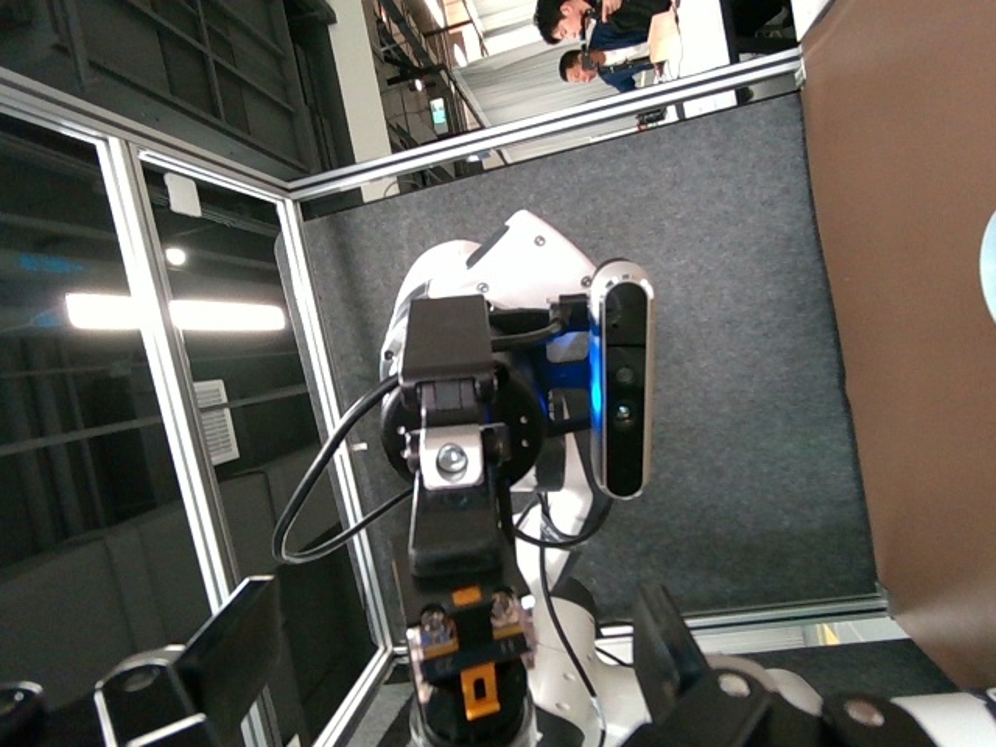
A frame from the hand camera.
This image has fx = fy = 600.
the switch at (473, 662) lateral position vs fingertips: Right: 0.3 centimeters
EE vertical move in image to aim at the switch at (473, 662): Down
